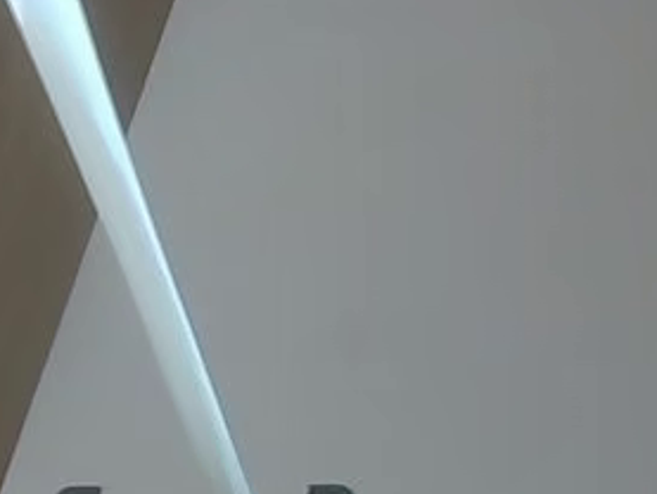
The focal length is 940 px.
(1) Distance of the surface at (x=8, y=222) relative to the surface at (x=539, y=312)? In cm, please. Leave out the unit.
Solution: 35.7
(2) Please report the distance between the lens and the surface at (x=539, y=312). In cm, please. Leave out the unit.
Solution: 63.9
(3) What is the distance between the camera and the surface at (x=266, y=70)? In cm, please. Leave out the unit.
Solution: 71.8
